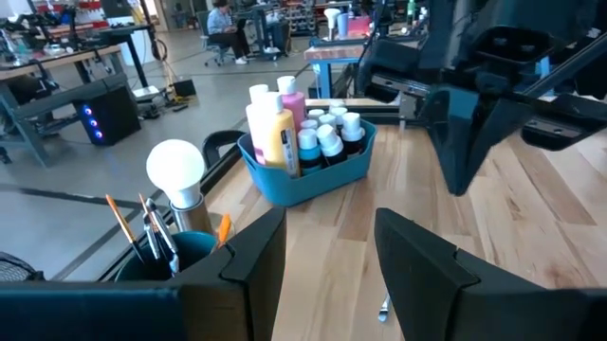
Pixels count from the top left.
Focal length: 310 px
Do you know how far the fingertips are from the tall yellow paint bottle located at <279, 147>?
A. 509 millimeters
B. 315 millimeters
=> B
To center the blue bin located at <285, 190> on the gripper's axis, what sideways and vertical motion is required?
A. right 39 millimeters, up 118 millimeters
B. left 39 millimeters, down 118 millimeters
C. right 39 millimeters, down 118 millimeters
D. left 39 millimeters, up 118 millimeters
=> B
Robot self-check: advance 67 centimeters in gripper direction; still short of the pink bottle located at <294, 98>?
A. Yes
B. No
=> B
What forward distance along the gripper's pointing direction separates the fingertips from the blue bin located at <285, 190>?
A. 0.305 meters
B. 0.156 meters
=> A
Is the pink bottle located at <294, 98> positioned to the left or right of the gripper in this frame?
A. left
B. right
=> A
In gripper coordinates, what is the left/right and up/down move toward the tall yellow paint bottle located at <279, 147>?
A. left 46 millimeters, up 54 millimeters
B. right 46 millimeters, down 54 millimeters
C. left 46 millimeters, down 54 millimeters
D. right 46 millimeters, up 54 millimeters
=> C
